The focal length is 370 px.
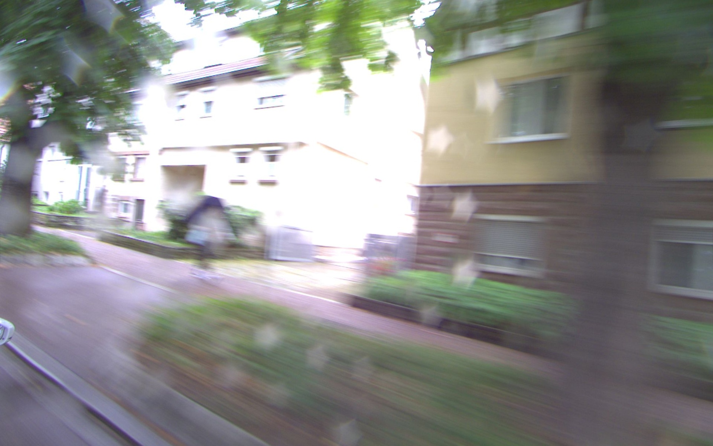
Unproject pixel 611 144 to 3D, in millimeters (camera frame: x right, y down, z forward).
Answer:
(1386, -465, 2006)

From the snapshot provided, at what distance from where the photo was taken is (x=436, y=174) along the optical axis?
8700 millimetres

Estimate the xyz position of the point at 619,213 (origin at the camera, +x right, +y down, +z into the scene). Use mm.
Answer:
(1433, -100, 2005)

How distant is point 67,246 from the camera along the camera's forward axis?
760 centimetres

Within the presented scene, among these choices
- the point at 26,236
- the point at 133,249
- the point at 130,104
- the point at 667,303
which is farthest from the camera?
the point at 133,249

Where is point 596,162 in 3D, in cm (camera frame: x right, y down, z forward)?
(134, -38, 206)

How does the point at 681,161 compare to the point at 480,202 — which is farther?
the point at 480,202

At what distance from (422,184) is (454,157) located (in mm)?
964

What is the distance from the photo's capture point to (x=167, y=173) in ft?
56.4

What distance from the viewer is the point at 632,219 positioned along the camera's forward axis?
1.98 m

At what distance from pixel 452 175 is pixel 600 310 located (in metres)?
6.68

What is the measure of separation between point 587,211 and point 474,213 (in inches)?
244

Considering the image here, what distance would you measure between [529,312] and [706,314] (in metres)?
2.87

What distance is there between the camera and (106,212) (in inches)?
734

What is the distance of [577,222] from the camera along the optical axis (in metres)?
2.11

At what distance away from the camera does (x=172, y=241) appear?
1095 centimetres

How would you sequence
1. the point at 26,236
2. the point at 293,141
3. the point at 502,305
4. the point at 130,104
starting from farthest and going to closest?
the point at 293,141, the point at 130,104, the point at 26,236, the point at 502,305

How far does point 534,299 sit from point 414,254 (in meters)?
3.14

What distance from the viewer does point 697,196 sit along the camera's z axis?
205 centimetres

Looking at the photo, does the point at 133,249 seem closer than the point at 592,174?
No

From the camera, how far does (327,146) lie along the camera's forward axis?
14103 millimetres

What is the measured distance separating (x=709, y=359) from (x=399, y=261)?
5.67 m

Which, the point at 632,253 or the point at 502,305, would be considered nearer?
the point at 632,253
